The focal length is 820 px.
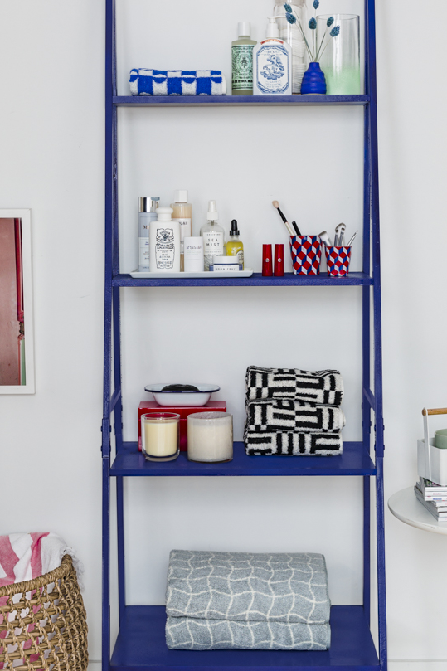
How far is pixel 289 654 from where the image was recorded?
6.78 feet

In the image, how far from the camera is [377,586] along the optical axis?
2.15 metres

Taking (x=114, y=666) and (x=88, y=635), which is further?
(x=88, y=635)

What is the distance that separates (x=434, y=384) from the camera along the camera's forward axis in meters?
2.32

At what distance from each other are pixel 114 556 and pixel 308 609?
2.01 ft

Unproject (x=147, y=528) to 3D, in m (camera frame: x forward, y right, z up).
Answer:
(2.36, -0.22, -0.55)

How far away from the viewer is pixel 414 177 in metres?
2.27

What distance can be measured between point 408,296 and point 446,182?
329mm

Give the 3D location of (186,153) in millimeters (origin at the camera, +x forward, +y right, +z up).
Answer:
(2275, -103, 503)

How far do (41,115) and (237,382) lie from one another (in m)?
0.92

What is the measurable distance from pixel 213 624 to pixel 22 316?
980mm

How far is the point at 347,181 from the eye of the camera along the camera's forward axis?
7.45 feet

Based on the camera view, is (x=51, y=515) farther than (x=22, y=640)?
Yes

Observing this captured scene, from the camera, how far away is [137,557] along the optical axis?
2.37m

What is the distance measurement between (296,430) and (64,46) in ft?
3.98

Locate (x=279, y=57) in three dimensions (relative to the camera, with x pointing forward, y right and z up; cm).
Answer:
(206, 14, 69)

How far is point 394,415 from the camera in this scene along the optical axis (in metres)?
2.33

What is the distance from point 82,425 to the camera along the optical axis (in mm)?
2344

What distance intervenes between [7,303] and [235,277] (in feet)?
2.21

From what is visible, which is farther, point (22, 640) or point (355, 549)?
point (355, 549)

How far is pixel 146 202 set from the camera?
2.15 metres
